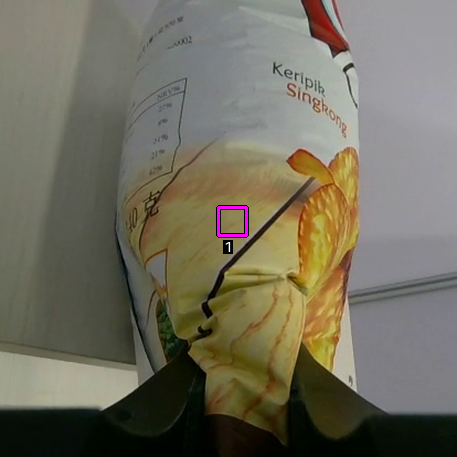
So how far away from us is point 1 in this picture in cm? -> 11.8
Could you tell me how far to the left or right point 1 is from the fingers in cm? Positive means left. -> +0.4
